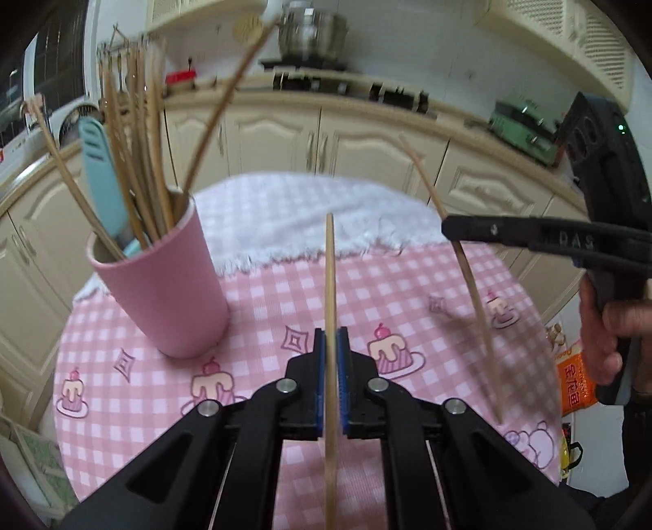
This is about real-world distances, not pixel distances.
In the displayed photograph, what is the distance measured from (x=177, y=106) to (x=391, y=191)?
3.509 ft

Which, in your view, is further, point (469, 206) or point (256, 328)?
point (469, 206)

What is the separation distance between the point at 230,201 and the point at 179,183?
1097 mm

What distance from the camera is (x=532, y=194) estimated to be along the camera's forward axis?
581 millimetres

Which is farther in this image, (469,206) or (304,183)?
(469,206)

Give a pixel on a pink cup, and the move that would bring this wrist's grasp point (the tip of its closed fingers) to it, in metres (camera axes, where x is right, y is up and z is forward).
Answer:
(163, 290), offset (-0.094, 0.025, -0.009)

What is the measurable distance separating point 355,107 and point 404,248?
580mm

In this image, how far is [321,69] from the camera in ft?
2.267

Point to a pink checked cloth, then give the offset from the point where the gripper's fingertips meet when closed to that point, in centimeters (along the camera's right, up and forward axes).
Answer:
(264, 310), offset (-5.6, 0.2, 8.5)

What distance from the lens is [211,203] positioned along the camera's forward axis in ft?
1.046

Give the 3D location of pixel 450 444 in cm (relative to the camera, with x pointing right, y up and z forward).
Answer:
(3.5, -4.9, 5.2)

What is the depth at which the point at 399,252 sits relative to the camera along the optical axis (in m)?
0.285

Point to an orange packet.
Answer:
(578, 383)

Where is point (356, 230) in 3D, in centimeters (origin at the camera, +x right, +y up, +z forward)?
(3.4, 5.1, 29.6)

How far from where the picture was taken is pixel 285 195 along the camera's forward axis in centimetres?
34.2

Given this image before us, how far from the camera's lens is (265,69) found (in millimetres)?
726

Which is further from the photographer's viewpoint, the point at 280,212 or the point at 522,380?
the point at 280,212

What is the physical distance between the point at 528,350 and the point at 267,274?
0.297m

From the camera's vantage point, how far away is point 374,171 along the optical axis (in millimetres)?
763

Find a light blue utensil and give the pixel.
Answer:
(101, 175)

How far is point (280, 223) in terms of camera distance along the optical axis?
29.5 centimetres

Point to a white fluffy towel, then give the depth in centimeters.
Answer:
[293,216], 30.9 centimeters
